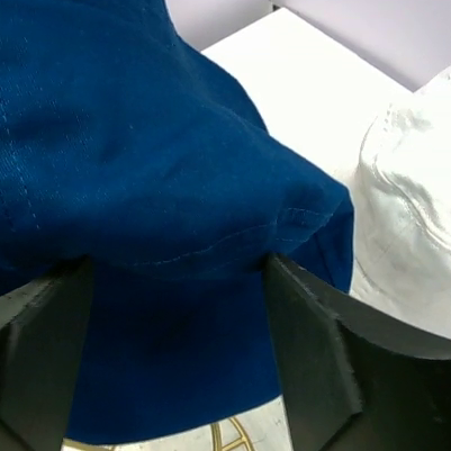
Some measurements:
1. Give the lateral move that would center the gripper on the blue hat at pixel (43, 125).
1.1 in to the left.
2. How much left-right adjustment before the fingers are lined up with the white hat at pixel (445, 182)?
That's 6.1 in to the right.
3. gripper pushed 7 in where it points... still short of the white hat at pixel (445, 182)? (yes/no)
No.
